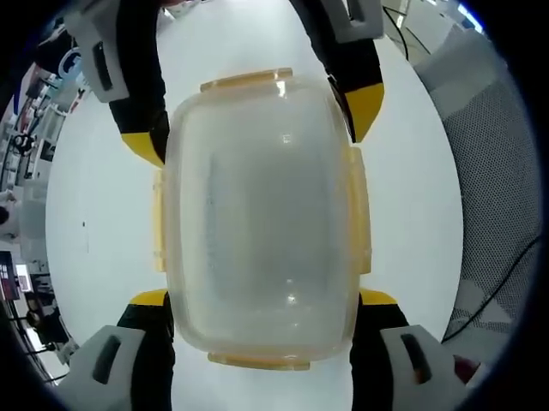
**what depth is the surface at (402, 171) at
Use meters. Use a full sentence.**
Relative to the camera, the surface at (402, 171) sits at a depth of 0.143 m.

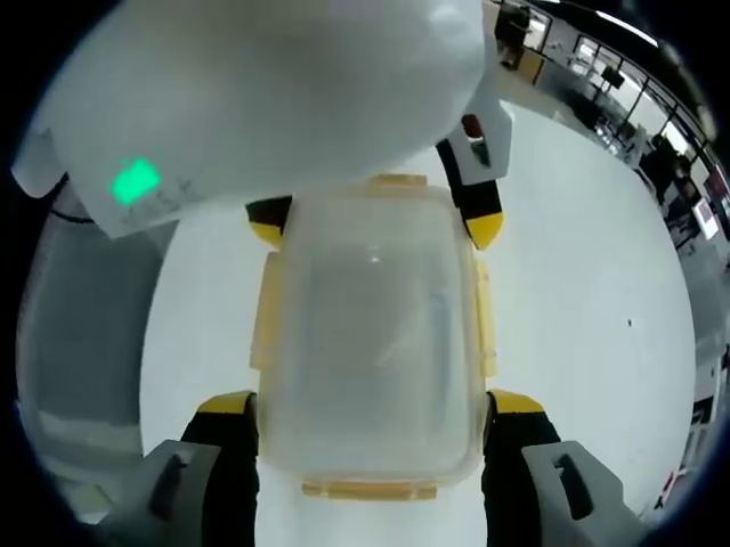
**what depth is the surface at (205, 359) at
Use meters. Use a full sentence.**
Relative to the camera, the surface at (205, 359) sits at a depth of 0.170 m.

